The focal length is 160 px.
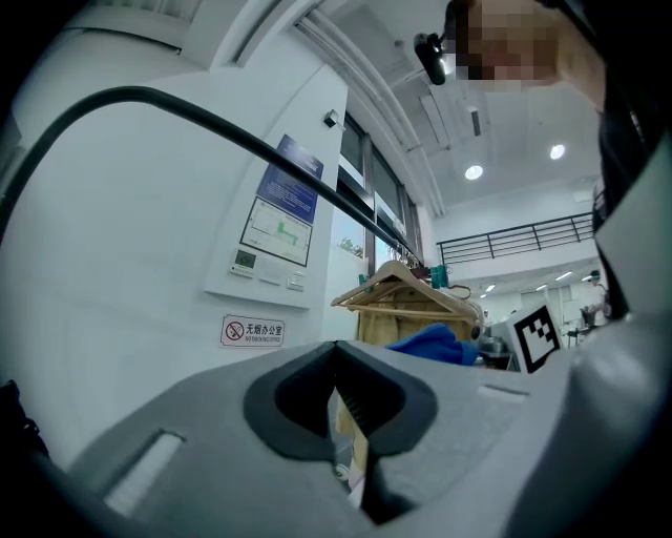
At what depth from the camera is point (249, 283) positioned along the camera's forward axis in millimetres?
507

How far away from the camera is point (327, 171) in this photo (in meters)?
0.911

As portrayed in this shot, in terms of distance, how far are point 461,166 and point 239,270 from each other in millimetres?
5667

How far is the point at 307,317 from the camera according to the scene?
0.692 m

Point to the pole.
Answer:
(209, 122)

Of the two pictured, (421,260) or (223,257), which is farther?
(421,260)

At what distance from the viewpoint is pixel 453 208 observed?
451.8 centimetres

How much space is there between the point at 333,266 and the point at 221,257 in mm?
960

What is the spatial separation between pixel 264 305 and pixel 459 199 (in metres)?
6.490

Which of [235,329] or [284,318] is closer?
[235,329]

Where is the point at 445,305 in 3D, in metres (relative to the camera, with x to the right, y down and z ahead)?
(0.279, 0.099, 0.353)

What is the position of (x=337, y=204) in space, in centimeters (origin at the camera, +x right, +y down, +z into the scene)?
(0.2, -13.0, 31.7)

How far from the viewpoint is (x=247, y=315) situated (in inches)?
20.28

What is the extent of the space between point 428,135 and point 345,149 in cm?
258.8

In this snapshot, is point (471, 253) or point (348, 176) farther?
point (471, 253)

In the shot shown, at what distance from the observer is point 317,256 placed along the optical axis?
760mm

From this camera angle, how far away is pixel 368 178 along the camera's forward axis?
2112 mm

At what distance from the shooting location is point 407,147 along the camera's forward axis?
2.898 metres
